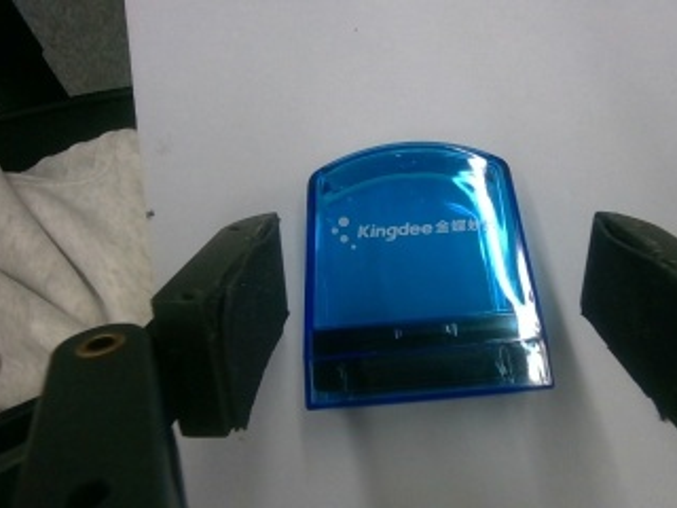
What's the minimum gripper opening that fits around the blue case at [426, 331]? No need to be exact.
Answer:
Something like 5 cm.
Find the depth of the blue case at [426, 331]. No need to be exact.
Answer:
Around 10 cm.
